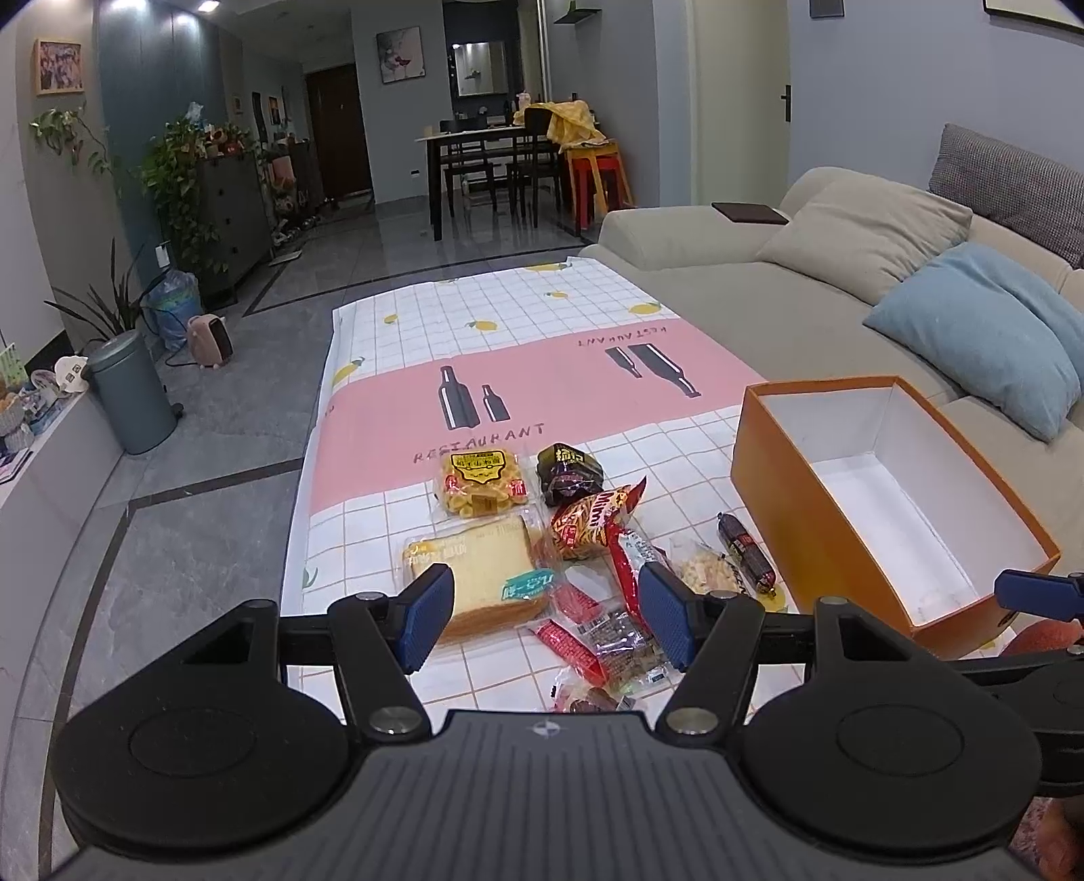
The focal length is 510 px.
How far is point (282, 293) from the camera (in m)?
2.60
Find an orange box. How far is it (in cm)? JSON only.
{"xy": [780, 488], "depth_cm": 40.7}
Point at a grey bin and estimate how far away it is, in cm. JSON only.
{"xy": [133, 394], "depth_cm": 128.0}
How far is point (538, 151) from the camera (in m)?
3.06
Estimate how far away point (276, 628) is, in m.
0.08
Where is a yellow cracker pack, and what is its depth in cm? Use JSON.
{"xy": [483, 485], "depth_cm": 49.9}
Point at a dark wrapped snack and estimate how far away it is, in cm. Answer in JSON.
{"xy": [570, 472], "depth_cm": 50.9}
